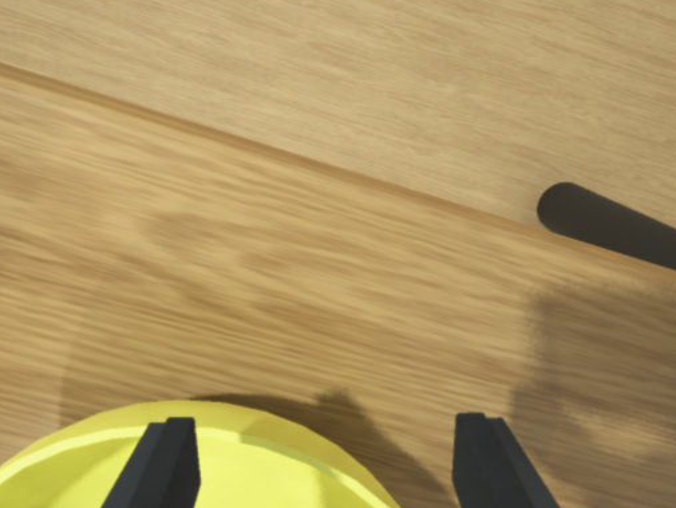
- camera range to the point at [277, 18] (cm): 88.9
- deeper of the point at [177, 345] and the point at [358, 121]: point at [358, 121]
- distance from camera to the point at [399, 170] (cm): 97.7
